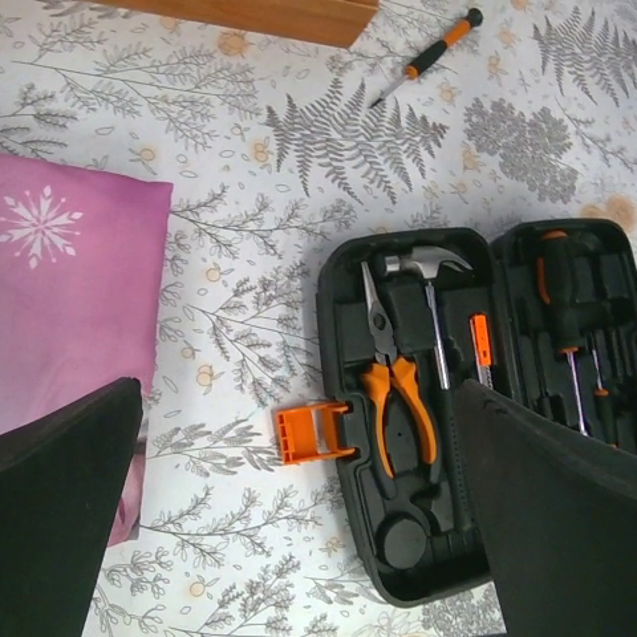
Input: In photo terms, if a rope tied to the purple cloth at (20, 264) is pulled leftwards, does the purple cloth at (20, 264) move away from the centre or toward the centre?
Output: away from the centre
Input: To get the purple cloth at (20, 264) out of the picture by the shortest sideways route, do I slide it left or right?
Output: left
